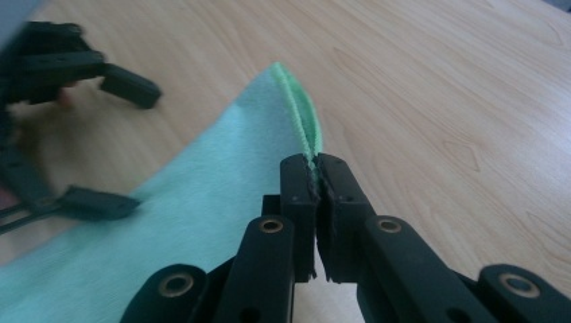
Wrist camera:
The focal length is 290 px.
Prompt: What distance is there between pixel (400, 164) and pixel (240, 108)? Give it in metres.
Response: Roughly 0.128 metres.

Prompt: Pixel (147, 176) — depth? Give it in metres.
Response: Roughly 0.208 metres.

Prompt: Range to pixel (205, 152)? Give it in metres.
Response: Roughly 0.215 metres.

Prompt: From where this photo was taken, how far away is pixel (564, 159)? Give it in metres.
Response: Roughly 0.210 metres.

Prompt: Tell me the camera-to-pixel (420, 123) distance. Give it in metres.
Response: Roughly 0.227 metres.

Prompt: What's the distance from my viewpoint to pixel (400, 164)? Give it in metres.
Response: Roughly 0.210 metres.

